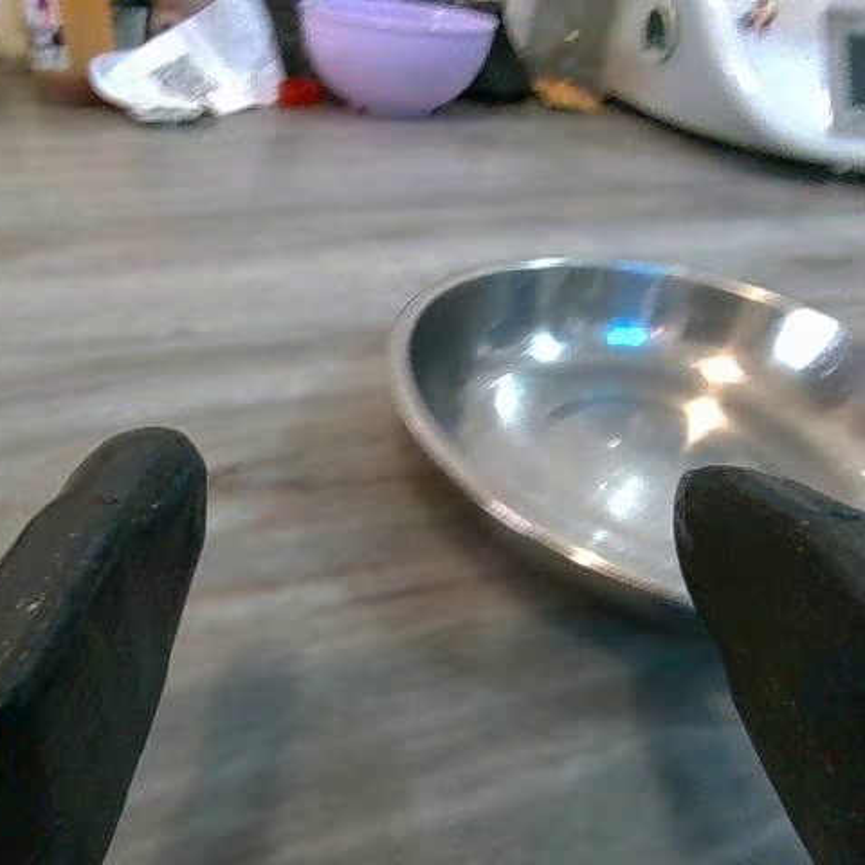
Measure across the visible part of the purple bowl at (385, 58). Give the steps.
Physical size ~ 12.1 cm
Edge pixels: (310, 58), (485, 58)
Size in the image = 485 - 310 = 175 px
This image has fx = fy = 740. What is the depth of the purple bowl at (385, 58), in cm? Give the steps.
Distance from the camera = focal length * physical size / size in the image = 740 * 12.1 / 175 = 51.2 cm
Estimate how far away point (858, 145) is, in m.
0.47
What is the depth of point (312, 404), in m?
0.21
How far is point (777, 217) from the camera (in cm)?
40.9
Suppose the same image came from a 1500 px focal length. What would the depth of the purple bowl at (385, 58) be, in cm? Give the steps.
Distance from the camera = focal length * physical size / size in the image = 1500 * 12.1 / 175 = 103.7 cm
